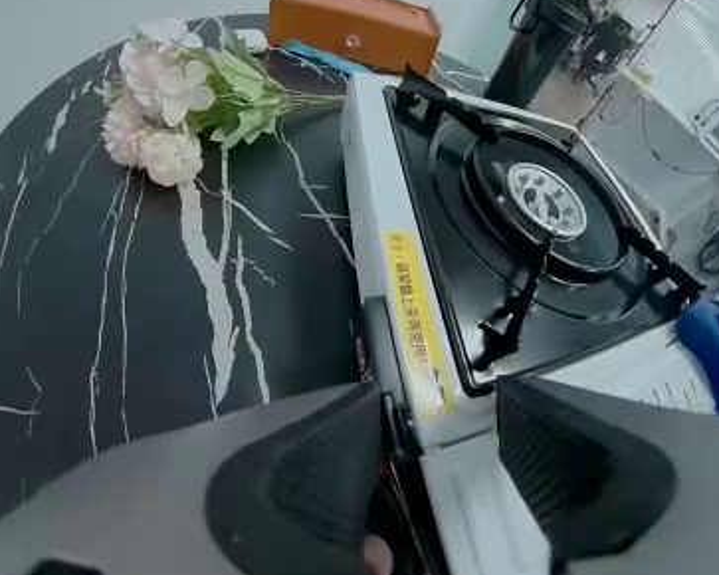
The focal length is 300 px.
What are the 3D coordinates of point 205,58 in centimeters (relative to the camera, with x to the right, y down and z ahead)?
(-12.3, -15.7, 17.6)

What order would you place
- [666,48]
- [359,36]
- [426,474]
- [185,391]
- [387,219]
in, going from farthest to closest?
[666,48] > [359,36] > [185,391] > [387,219] > [426,474]

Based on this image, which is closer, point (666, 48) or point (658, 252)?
point (658, 252)

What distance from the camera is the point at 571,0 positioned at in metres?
0.20

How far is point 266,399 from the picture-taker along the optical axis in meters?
0.17

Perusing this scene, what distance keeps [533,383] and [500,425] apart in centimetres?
2.7

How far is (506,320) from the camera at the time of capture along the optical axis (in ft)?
0.40

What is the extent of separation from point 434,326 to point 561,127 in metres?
0.26

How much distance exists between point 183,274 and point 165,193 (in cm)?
7.6

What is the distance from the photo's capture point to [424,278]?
126 mm

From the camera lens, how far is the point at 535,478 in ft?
0.24

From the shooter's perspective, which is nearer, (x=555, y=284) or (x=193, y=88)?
(x=555, y=284)

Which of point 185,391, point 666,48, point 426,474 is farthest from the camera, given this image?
point 666,48

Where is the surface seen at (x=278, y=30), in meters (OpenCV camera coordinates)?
(-0.134, -0.345, 0.329)

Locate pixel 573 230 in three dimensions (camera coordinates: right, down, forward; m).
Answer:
(0.136, -0.033, 0.157)

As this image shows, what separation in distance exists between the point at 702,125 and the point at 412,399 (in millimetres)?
2703

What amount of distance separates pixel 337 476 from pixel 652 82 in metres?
2.86

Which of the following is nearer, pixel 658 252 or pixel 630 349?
pixel 630 349

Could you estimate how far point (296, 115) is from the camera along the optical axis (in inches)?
11.19

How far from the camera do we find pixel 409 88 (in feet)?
0.57

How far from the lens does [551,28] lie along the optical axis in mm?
232

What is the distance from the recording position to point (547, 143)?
0.632ft

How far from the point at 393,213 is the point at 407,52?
14.51 inches
